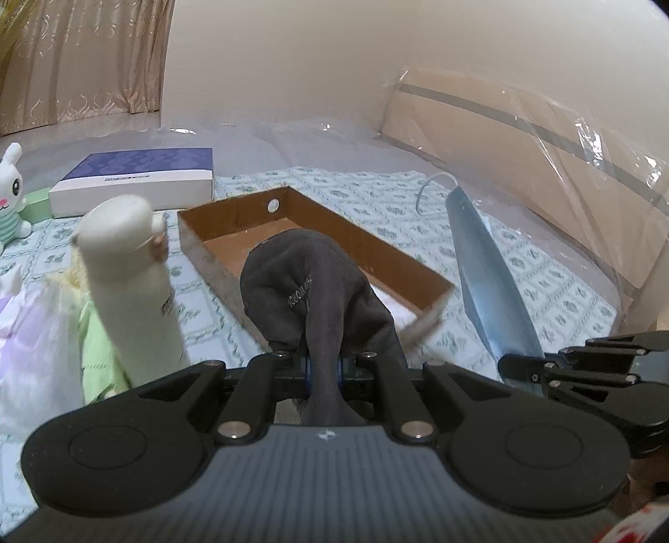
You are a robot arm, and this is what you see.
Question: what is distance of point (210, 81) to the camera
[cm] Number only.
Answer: 110.7

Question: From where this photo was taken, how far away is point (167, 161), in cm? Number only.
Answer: 58.8

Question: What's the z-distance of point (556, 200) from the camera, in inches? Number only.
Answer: 36.0

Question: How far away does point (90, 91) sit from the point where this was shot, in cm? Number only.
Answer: 128.9

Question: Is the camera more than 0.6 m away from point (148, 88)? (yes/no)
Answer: Yes

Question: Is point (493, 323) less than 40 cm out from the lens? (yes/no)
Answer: Yes

